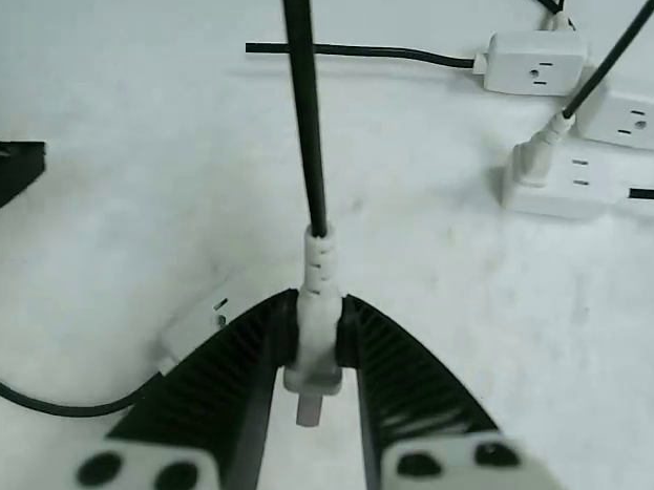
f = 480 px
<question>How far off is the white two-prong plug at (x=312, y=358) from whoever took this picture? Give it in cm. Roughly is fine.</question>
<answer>Approximately 13 centimetres</answer>
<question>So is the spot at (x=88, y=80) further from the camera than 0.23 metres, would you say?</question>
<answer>Yes</answer>
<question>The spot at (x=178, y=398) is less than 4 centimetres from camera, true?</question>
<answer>No</answer>
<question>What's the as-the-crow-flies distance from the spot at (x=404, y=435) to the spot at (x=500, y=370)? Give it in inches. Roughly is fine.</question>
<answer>Approximately 6 inches</answer>
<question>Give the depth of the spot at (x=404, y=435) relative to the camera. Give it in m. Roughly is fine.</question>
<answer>Approximately 0.08 metres</answer>
